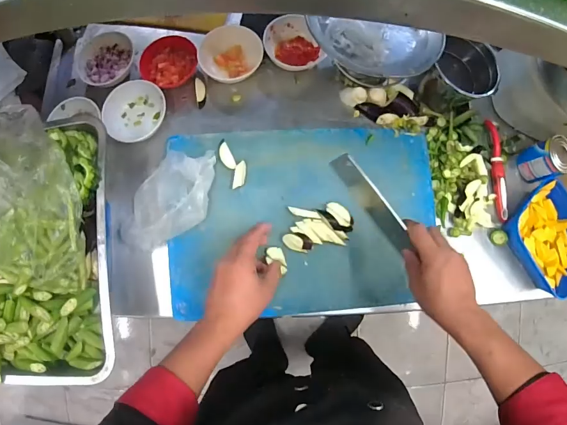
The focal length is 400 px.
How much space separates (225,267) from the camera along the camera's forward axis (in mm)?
498

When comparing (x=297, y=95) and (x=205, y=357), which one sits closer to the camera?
(x=205, y=357)

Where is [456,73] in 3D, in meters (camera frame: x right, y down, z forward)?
(0.316, -0.264, 0.648)

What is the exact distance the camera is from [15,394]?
4.405 feet

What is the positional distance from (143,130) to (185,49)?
0.535 feet

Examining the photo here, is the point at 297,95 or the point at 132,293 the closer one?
the point at 132,293

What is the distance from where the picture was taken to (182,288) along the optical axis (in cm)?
59.2

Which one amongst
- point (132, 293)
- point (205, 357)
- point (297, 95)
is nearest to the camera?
point (205, 357)

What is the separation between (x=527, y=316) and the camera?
1.561m

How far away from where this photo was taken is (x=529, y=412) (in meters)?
0.313

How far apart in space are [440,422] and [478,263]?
118.7 cm

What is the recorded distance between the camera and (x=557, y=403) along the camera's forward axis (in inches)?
12.13

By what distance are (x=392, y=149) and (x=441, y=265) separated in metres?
0.258

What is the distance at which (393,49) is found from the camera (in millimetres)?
553

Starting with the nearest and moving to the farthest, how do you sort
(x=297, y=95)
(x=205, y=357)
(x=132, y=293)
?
(x=205, y=357), (x=132, y=293), (x=297, y=95)

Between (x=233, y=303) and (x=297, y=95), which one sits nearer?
(x=233, y=303)

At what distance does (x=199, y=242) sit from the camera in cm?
60.8

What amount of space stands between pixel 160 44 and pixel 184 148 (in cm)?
20.7

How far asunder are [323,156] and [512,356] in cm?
41.2

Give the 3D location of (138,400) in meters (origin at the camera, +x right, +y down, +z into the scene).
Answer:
(-0.168, 0.210, 0.390)

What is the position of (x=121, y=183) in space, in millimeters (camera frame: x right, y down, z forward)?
(-274, -52, 628)

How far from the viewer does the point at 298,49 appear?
67.6 cm

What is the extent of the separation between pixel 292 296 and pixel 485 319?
30.2cm
